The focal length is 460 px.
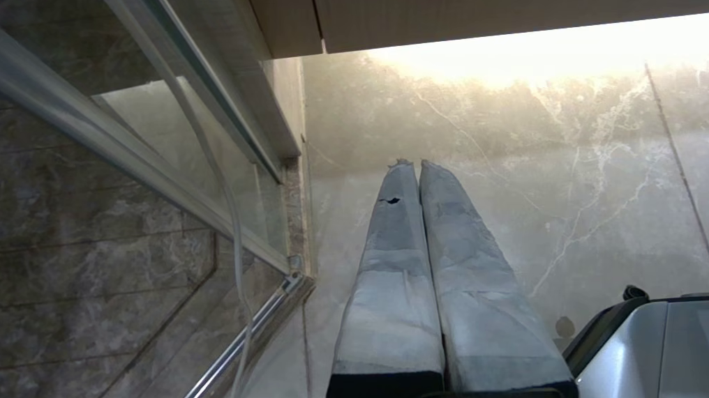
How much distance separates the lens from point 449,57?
0.67 m

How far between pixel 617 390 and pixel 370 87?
1.581ft

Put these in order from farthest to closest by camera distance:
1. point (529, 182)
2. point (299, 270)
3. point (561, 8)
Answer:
point (529, 182) → point (299, 270) → point (561, 8)

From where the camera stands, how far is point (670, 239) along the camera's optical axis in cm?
56.2

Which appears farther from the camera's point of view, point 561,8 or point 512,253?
point 512,253

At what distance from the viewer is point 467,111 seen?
0.64 meters

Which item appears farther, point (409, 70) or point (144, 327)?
point (409, 70)

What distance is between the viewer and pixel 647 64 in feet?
2.12

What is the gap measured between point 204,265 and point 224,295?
0.05 metres

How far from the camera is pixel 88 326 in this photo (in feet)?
1.77

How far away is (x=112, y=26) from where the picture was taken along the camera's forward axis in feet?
0.73

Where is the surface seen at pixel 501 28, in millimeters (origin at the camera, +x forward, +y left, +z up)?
(446, -148, 172)

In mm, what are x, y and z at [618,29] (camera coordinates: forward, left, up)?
(669, -406, 261)

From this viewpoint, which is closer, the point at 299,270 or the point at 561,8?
the point at 561,8

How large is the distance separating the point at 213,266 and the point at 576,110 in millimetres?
541

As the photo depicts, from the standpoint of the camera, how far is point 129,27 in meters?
0.24

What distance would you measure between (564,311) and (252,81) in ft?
1.48

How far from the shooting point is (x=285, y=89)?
51.4cm

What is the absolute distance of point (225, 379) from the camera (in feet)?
1.68

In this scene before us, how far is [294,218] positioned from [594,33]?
535 millimetres

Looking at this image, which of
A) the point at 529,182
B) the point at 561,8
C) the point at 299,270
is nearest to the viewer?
the point at 561,8

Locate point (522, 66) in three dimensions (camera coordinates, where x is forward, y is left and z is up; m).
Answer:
(0.661, -0.251, 0.199)

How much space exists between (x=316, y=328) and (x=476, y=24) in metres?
0.39
